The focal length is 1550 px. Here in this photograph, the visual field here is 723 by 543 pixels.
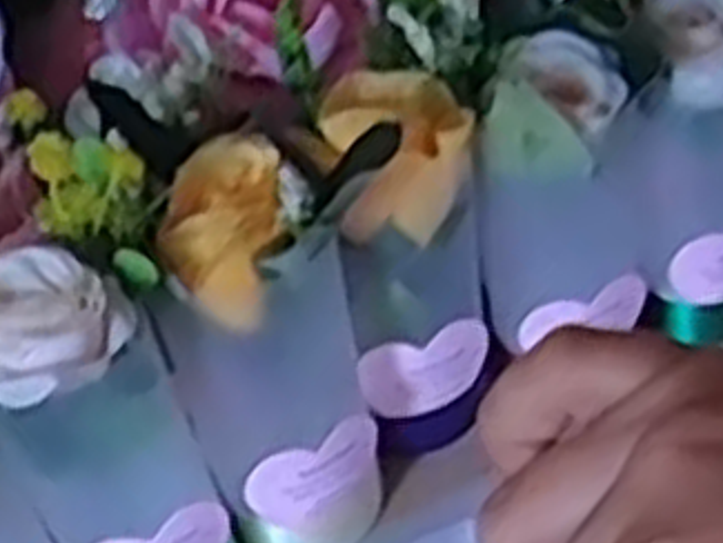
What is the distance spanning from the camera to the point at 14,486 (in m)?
0.435

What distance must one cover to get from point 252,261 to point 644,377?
20.6cm

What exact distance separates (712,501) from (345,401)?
0.271 m

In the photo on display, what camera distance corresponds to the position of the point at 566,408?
0.823 ft

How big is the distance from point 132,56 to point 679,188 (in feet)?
0.599

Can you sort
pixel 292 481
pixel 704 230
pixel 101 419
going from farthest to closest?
pixel 704 230
pixel 292 481
pixel 101 419

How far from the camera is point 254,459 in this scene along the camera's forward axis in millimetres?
469

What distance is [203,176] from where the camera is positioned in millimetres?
440

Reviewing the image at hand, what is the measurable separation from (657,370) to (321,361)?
0.228 m

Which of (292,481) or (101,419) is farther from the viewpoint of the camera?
(292,481)

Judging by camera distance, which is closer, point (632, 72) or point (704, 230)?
point (632, 72)

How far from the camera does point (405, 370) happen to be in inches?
19.55

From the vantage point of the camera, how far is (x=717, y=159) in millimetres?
519

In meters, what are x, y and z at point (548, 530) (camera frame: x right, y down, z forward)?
(0.030, 0.041, 0.247)

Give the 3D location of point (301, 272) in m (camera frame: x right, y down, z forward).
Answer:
(-0.017, 0.000, 0.446)

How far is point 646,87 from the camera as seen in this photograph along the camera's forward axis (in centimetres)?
47.3

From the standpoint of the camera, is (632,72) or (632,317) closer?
(632,72)

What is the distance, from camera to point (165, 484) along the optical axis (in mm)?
451

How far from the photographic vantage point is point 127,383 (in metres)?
0.424

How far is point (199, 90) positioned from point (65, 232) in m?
0.073

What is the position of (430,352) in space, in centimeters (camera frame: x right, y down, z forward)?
(2.2, 2.6, 49.7)

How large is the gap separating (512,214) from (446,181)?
32 mm

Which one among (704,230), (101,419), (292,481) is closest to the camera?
(101,419)
